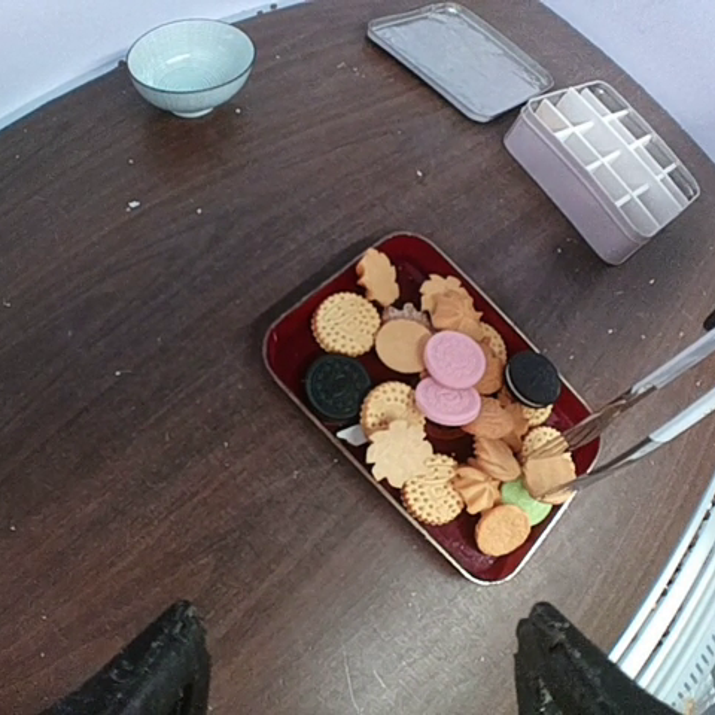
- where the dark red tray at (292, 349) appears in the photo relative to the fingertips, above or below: above
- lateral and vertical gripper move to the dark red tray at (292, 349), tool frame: left by 49 millimeters; down by 42 millimeters
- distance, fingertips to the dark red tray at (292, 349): 268 millimeters
